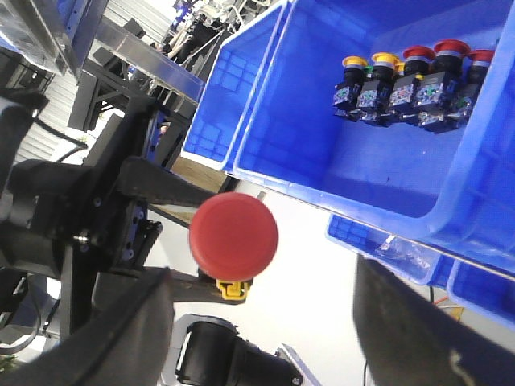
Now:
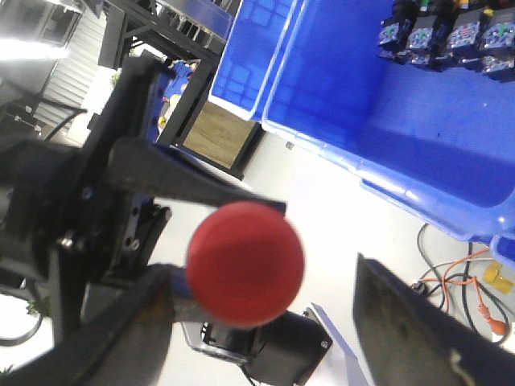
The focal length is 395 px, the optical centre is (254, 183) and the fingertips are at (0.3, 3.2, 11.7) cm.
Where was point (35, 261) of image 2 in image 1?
[53, 254]
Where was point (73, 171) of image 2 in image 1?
[88, 183]
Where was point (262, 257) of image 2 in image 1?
[244, 231]
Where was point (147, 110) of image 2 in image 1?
[147, 139]
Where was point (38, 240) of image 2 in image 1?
[59, 235]
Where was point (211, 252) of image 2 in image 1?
[208, 226]
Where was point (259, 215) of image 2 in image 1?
[244, 200]
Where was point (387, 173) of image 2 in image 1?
[343, 201]
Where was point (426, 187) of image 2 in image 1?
[373, 208]
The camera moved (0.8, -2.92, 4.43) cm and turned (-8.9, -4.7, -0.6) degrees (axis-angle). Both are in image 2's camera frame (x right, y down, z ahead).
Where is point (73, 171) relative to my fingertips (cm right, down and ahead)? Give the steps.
Match in image 1: (88, 183)
Lens distortion: small
Corrected for the turn = (88, 183) rotated by (8.9, 4.7, 0.6) degrees = (124, 121)
Disparity in x = 124 - 73 = 51 px
Pixels from centre = 124 - 254 = -130 px
Depth = (focal length · move right - pixels from centre · move ahead) / disparity = (395 · 0.8 - (-130) · 4.43) / 51 = (316 - (-575.9)) / 51 = 891.9 / 51 = 17.5 cm
Right of the camera = (x - centre x) · depth / focal length = (73 - 254) · 17.5 / 395 = -8.0 cm
Down from the camera = (y - centre y) · depth / focal length = (171 - 183) · 17.5 / 395 = -0.5 cm
Offset = (right, down, depth) - fingertips = (-8.0, -0.5, 17.5) - (0.3, 3.2, 11.7) = (-8.3, -3.7, 5.8) cm
Between the fingers? no
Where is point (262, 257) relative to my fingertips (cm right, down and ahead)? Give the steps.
Match in image 1: (244, 231)
Lens distortion: small
Corrected for the turn = (244, 231) rotated by (8.9, 4.7, 0.6) degrees = (276, 169)
Disparity in y = 169 - 257 = -88 px
Pixels from centre = 169 - 183 = -14 px
Depth = (focal length · move down - pixels from centre · move ahead) / disparity = (395 · (-2.92) - (-14) · 4.43) / (-88) = (-1153.4 - (-62.02)) / (-88) = -1091.38 / (-88) = 12.4 cm
Right of the camera = (x - centre x) · depth / focal length = (262 - 254) · 12.4 / 395 = 0.3 cm
Down from the camera = (y - centre y) · depth / focal length = (257 - 183) · 12.4 / 395 = 2.3 cm
Offset = (right, down, depth) - fingertips = (0.3, 2.3, 12.4) - (0.3, 3.2, 11.7) = (0.0, -0.9, 0.7) cm
Between the fingers? maybe
